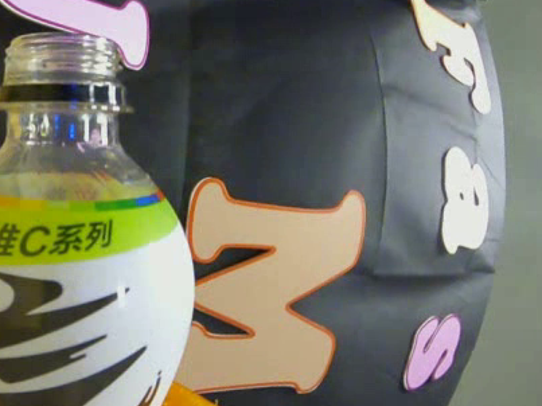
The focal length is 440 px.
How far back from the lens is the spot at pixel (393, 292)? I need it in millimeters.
766 mm
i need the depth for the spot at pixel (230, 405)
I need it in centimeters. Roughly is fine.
59 cm
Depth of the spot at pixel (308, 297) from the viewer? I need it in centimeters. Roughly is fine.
65 cm
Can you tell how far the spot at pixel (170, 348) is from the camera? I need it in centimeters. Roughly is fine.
8 cm
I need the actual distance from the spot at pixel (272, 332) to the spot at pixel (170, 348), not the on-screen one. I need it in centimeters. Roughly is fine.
57 cm
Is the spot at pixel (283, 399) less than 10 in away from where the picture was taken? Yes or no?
no
